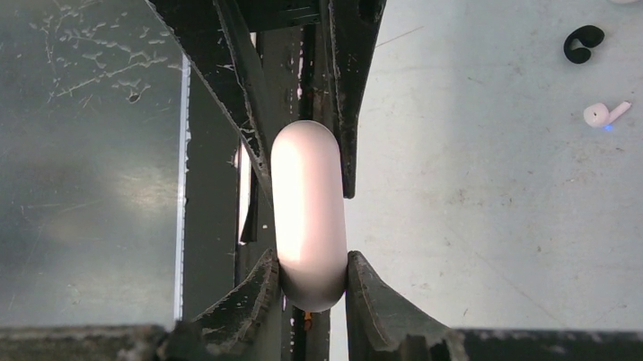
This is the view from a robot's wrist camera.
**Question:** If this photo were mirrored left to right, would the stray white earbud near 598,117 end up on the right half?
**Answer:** No.

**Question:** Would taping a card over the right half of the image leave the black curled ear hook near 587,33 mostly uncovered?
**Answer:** No.

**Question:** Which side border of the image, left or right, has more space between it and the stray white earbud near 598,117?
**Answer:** Left.

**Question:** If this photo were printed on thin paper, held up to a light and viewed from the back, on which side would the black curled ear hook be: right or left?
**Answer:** Left.

